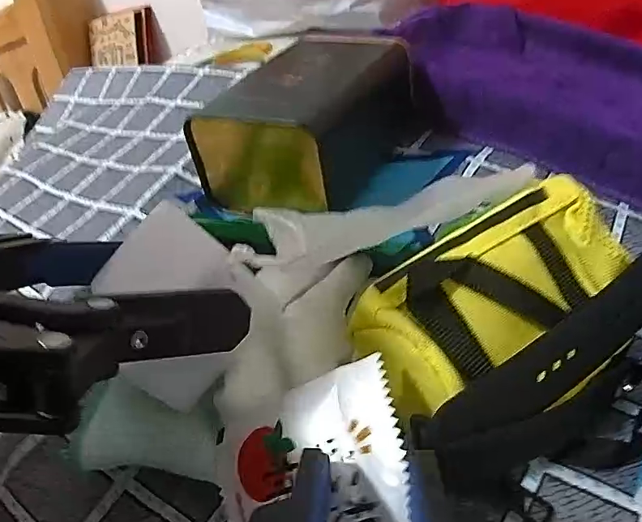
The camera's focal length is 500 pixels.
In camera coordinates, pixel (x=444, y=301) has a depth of 15.1 cm.
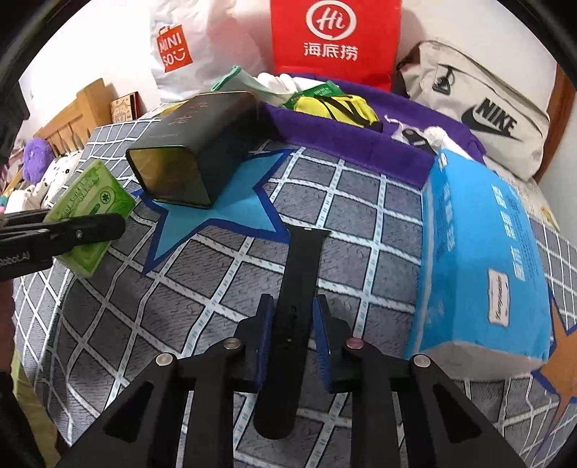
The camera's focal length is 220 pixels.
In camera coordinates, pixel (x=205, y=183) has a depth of 15.0 cm.
